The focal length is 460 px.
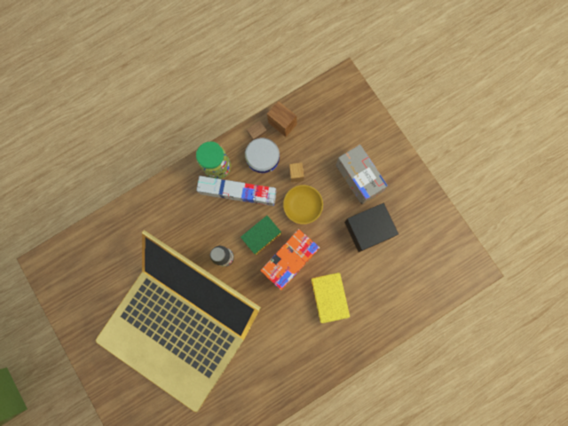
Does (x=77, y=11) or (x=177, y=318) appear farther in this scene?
(x=77, y=11)

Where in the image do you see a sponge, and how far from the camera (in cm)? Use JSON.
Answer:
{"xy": [261, 234], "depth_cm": 112.8}

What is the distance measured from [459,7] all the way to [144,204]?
1.752 meters

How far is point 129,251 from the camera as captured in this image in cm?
115.7

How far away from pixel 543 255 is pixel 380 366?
82.5 centimetres

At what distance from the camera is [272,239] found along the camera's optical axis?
1.126 m

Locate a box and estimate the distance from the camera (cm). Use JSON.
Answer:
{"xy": [371, 227], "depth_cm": 108.3}

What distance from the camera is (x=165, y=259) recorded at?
40.16 inches

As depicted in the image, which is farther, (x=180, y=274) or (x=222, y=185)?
(x=222, y=185)

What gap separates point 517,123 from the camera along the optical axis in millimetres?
2022

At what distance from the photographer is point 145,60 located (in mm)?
2118

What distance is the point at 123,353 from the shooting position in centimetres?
110.5

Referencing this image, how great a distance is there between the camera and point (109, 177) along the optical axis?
203.4 cm

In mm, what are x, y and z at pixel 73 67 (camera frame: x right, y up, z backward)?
(-966, 665, -2122)

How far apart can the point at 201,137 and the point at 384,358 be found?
1.218m

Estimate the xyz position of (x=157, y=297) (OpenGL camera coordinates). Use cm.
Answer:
(-30.7, -20.6, -112.4)

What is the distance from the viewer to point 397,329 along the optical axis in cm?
110.9

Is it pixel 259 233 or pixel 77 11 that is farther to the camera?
pixel 77 11

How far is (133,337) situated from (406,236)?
706mm
